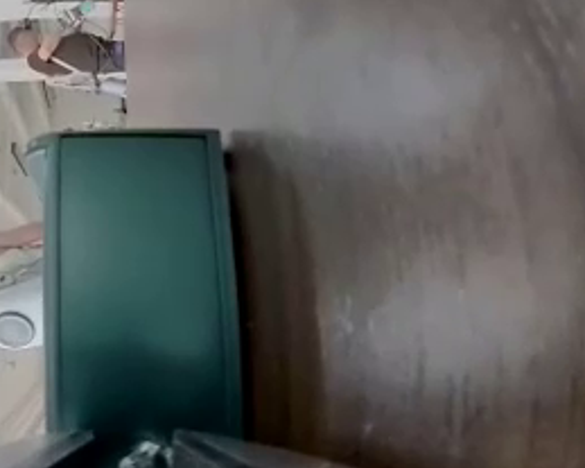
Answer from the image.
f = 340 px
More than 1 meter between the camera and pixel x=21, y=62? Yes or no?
Yes.
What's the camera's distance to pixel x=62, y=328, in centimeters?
7.8
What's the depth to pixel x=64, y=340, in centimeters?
7.7
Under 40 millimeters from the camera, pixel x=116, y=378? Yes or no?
No.
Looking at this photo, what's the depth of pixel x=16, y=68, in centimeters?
327.8
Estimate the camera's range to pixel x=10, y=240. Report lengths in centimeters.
109.2
